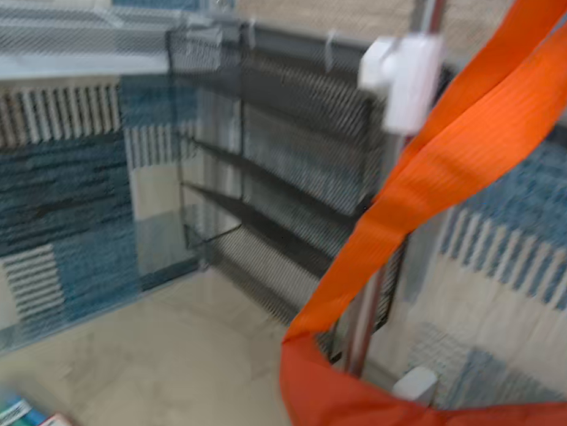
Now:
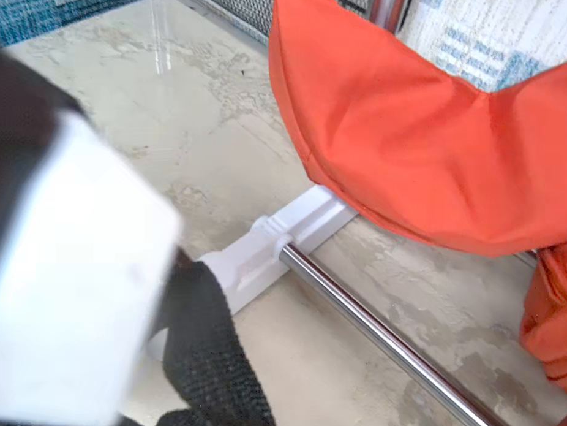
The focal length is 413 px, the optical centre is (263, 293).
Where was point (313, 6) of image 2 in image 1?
[305, 362]
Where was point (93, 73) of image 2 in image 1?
[161, 336]
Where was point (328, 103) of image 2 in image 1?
[315, 422]
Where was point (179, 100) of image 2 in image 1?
[220, 360]
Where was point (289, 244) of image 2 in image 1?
out of view
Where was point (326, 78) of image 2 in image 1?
[314, 401]
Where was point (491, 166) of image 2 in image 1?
out of view
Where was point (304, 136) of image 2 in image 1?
out of view
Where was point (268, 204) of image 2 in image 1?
out of view
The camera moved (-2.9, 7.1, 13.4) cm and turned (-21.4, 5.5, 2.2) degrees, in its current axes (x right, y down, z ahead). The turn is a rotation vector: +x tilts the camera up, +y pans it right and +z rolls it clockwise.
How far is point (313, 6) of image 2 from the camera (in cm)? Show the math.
In image 1: (305, 362)
Lens distortion: small, but non-square pixels can throw off triangulation
Estimated depth: about 24.5 cm
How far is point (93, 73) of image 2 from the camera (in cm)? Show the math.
In image 1: (161, 336)
Lens distortion: small, but non-square pixels can throw off triangulation
Estimated depth: about 47.4 cm
